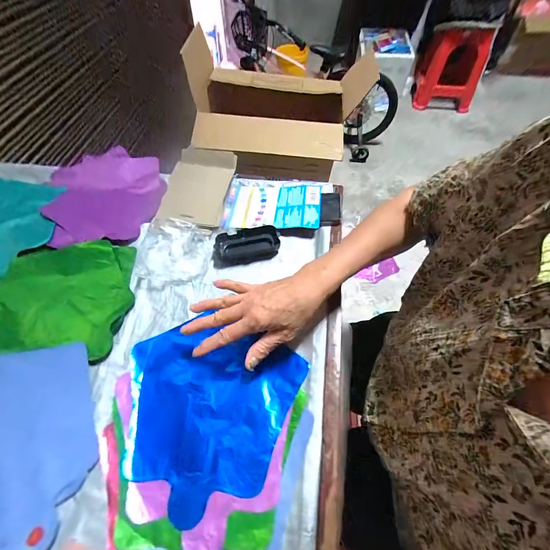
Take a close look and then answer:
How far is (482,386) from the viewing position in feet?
0.675

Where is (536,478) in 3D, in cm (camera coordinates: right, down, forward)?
(16.1, 12.5, 17.4)

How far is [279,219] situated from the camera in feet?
1.734

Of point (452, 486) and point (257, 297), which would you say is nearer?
point (452, 486)

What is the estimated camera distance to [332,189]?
56.1cm

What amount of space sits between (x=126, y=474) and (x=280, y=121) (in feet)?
3.601

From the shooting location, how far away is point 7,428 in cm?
37.3

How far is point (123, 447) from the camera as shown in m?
0.344

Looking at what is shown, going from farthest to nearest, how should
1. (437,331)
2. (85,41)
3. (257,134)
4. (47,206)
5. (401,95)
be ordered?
(401,95), (257,134), (47,206), (85,41), (437,331)

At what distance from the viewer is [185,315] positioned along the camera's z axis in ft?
1.451

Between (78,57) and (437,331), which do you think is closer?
(437,331)

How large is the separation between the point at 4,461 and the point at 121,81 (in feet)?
1.989

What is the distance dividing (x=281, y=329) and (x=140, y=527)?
256 millimetres

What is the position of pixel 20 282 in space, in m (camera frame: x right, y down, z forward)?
(-0.433, 0.013, 0.483)

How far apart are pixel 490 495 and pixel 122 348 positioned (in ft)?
1.411

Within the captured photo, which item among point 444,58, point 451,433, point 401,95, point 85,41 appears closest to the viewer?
point 451,433

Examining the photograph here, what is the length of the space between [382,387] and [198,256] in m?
0.352

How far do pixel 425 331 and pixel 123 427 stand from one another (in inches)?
14.90

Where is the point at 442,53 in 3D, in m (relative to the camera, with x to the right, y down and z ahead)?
(1.090, -1.444, 1.848)

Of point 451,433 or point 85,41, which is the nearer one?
point 451,433

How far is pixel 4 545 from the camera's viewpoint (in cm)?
29.5

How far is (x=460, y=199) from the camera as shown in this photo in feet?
0.996

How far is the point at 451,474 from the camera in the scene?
23.3cm
